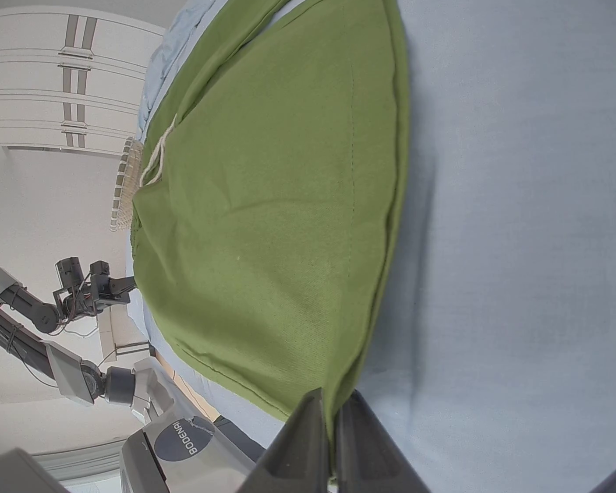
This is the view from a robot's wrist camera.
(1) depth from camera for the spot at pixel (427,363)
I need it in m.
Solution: 0.07 meters
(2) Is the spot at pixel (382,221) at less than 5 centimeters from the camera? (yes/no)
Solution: no
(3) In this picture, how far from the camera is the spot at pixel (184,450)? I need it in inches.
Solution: 7 inches
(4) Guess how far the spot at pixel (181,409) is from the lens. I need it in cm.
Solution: 25 centimeters
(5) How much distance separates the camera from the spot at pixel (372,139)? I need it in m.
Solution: 0.08 meters
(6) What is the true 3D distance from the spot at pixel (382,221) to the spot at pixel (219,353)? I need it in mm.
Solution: 143 millimeters
